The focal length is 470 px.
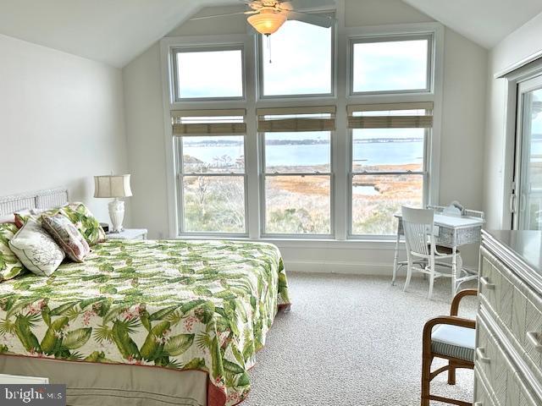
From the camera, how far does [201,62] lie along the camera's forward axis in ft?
18.4

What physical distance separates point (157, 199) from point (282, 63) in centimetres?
221

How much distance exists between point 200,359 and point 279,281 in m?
1.67

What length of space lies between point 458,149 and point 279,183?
2.04 meters

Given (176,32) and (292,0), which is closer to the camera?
(292,0)

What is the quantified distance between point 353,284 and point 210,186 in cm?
211

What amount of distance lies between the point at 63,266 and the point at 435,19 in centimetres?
430

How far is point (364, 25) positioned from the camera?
5.13m

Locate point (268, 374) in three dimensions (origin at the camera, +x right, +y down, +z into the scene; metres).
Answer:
(-0.01, 1.13, 3.11)

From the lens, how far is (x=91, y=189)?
502 cm

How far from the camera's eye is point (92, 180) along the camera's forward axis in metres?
5.04

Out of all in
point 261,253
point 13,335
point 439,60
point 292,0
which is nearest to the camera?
point 13,335

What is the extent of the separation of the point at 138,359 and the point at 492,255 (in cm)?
184

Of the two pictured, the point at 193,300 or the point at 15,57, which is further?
the point at 15,57

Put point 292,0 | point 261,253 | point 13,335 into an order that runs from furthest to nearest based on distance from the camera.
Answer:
point 261,253 → point 292,0 → point 13,335

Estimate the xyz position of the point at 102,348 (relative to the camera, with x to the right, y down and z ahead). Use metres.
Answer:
(-0.92, 0.79, 2.56)

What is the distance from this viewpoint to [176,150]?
19.0ft

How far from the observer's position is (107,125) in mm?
5320

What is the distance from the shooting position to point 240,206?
5.75 m

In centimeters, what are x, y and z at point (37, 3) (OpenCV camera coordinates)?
(-181, -155, 366)

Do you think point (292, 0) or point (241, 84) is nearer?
point (292, 0)

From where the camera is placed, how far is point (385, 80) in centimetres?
523

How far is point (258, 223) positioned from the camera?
5668 millimetres
